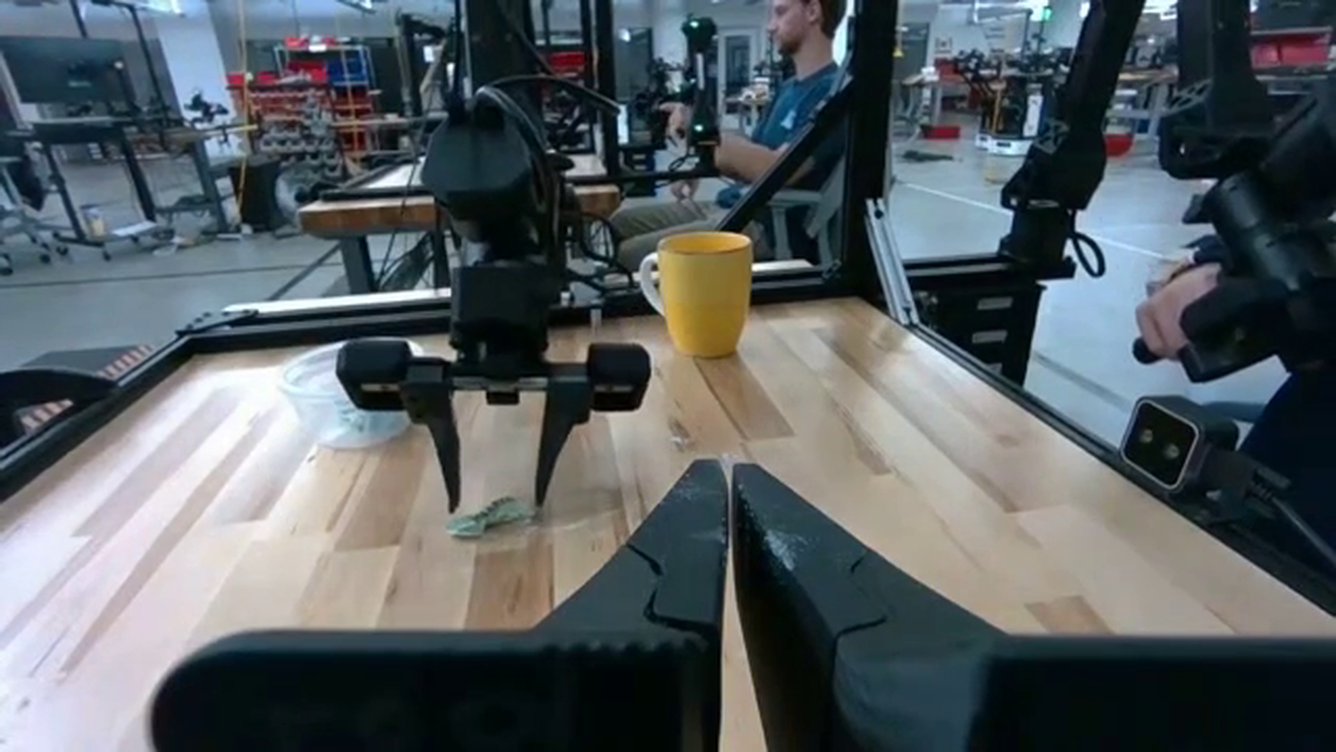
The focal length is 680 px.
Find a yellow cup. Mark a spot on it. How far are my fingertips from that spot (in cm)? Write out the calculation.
Where the fingertips would meet: pixel (736, 501), depth ≈ 11.0 cm
Yellow cup: pixel (702, 260), depth ≈ 58.8 cm
Ahead = object depth - fingertip depth = 58.8 - 11.0 = 47.8 cm
Right of the fingertips ≈ 1.5 cm
Down from the fingertips ≈ -12.6 cm
Distance = √(ahead² + right² + down²) = √(47.8² + 1.5² + (-12.6)²) = 49.5 cm
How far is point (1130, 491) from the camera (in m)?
0.410
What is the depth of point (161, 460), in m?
0.490
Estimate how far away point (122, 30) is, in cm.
395.7
